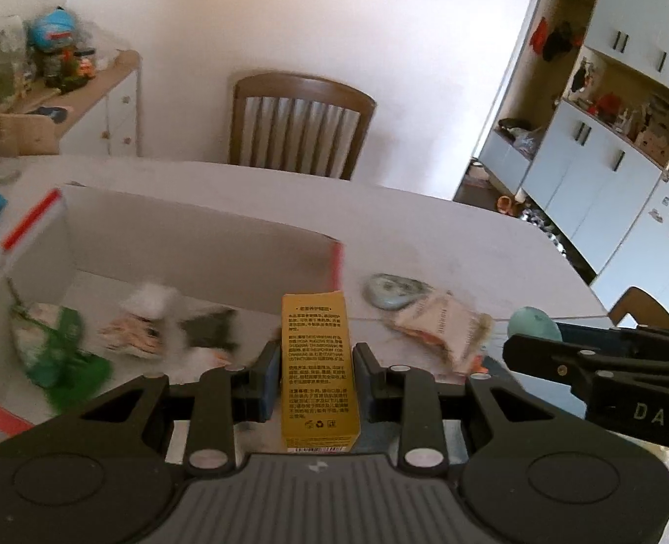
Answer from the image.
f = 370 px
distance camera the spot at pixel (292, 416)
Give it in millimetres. About 116 mm.
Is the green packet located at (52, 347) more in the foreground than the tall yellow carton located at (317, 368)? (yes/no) No.
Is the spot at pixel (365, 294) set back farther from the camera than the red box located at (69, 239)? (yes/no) Yes.
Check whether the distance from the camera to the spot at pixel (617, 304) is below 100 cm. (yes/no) Yes.
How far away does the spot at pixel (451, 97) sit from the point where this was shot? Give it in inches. Close to 43.6 in.
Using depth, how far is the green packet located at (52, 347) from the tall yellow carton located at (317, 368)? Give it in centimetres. Looks like 22.6 cm.
